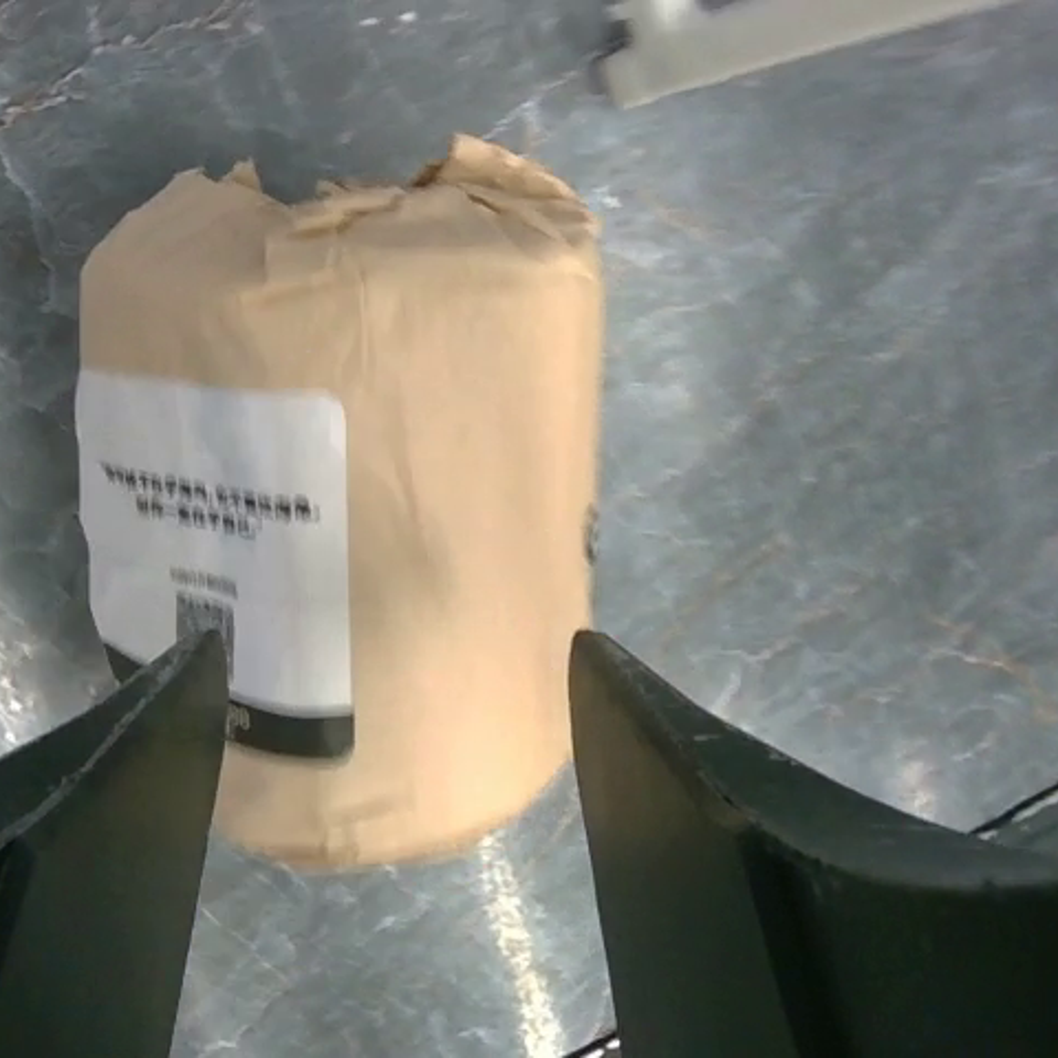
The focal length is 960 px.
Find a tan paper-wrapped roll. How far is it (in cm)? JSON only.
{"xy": [338, 386], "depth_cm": 15.5}
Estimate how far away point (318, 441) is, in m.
0.16
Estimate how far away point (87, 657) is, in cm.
25.8
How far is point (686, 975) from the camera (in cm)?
8.7
